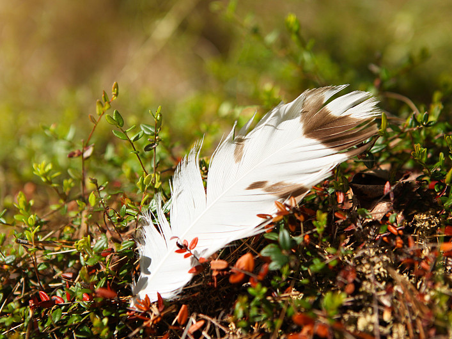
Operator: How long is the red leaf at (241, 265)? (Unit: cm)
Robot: The longest measurement of the red leaf at (241, 265) is around 1.2 centimetres.
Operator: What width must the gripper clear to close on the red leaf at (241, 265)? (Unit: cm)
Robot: The width of the red leaf at (241, 265) is 0.6 centimetres.
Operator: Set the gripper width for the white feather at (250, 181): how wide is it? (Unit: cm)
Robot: In reality, the white feather at (250, 181) is 3.2 centimetres wide.
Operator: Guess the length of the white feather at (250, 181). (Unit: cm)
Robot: The span of the white feather at (250, 181) along its longest direction is 11.3 centimetres.
